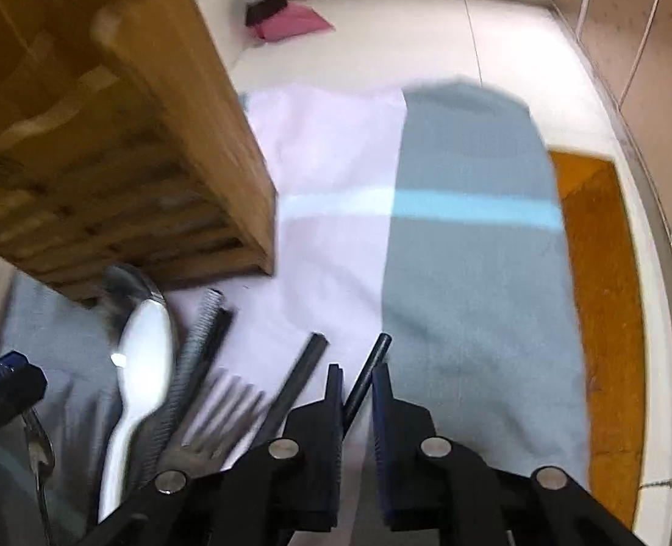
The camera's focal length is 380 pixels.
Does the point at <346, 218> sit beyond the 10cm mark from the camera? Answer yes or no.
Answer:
yes
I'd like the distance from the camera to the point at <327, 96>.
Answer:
24.9cm
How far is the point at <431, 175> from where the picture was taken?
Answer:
18.8cm
